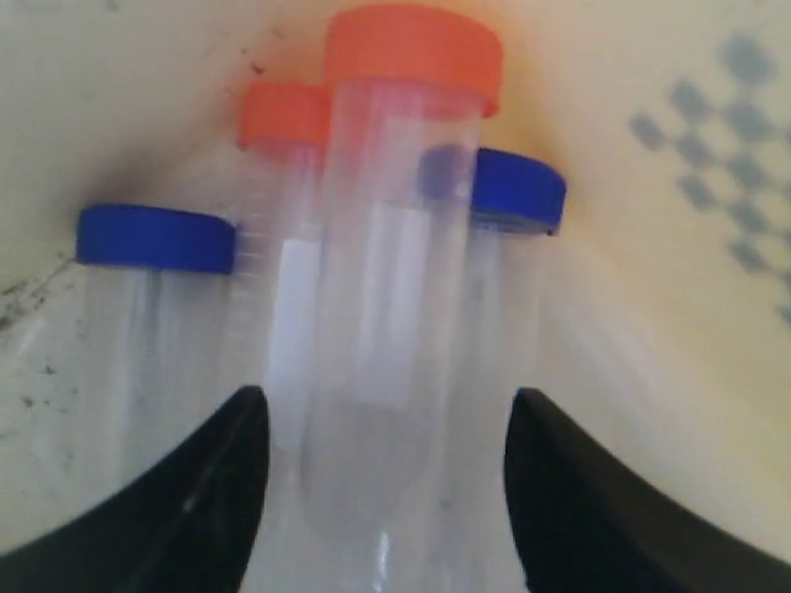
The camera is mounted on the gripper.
Prompt: Left/right offset of the orange-capped tube located at (413, 73) with respect to the end effector, in m? Just the number. Use signs: + is right.
Response: +0.004

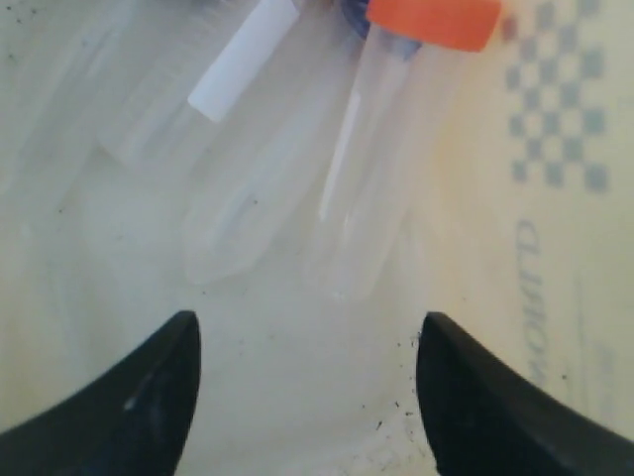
Prompt: Left/right offset of the orange-capped tube located at (351, 227) with respect to the end effector, in m? Just the number. Positive means right.
Response: +0.015

